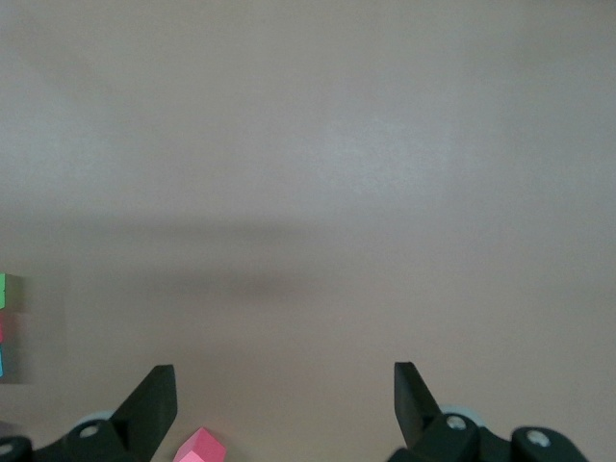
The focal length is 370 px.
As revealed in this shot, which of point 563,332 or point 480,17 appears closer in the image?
point 480,17

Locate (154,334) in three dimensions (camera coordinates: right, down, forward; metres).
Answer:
(-0.262, 0.171, 0.623)

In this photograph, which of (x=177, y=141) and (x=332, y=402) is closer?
(x=177, y=141)

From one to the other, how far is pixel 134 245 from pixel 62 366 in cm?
25.0

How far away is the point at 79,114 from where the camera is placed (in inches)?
22.82

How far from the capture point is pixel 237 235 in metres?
0.601

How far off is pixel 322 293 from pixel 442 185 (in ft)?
0.844

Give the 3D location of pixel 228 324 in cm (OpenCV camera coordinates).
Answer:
(-13.6, 15.4, 62.0)

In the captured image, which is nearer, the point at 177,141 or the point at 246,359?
the point at 177,141

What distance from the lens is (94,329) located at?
2.044 feet

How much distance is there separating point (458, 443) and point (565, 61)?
66.4cm

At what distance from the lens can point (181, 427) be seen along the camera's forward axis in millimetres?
644

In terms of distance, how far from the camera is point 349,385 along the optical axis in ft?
2.070

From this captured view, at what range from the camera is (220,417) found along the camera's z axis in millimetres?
641

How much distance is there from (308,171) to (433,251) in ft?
0.784

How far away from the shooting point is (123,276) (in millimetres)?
611

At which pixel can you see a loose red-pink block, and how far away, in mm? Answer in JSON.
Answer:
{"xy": [198, 447], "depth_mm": 606}

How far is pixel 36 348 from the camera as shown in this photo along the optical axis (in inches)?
24.72
